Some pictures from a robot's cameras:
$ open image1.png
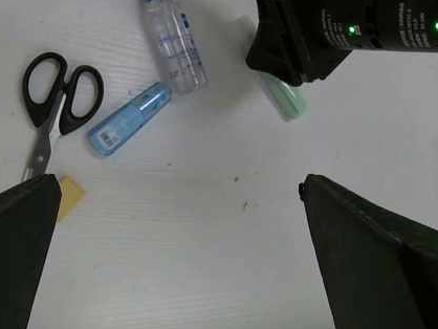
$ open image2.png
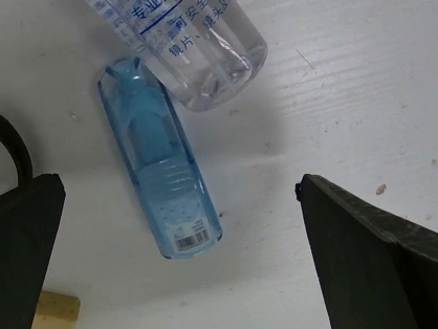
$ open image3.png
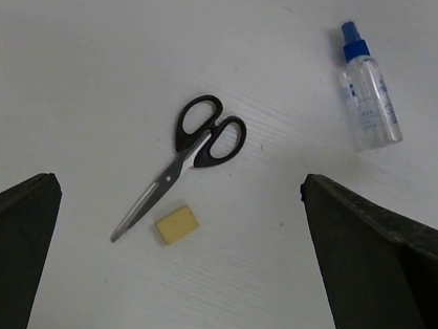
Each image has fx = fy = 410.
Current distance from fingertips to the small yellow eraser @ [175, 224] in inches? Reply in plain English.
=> The Euclidean distance from the gripper fingertips to the small yellow eraser @ [175, 224] is 8.3 in.
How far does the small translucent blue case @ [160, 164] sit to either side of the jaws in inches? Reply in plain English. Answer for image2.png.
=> The left/right gap between the gripper fingers and the small translucent blue case @ [160, 164] measures 0.3 in left.
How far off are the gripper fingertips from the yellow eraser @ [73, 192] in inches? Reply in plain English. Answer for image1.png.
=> Straight-line range from the fingertips to the yellow eraser @ [73, 192]: 7.9 in.
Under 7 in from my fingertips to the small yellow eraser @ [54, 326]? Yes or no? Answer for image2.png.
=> Yes.
